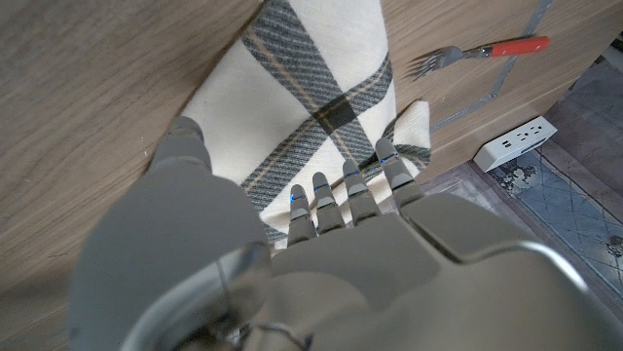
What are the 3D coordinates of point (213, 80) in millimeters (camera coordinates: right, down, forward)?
(-72, -71, 168)

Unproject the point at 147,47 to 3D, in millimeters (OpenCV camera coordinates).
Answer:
(-105, -81, 143)

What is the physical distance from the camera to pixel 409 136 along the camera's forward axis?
30.2 centimetres

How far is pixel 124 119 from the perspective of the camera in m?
0.171

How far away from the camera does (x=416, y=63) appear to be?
24.2 cm

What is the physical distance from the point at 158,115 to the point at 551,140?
81.9 centimetres

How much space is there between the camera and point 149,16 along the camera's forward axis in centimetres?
13.2

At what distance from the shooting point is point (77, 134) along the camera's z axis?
0.167 meters

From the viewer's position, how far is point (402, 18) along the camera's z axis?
0.635ft

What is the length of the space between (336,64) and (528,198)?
0.615 m

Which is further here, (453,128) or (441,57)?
(453,128)

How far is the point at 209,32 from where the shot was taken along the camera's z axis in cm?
15.0

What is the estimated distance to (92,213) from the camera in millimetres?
241

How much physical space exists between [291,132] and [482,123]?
0.417 m

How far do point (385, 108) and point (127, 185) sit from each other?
296 mm

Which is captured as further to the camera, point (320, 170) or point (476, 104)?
point (476, 104)

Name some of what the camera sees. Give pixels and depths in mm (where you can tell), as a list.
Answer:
- fork [477,53]: 257 mm
- cloth [293,108]
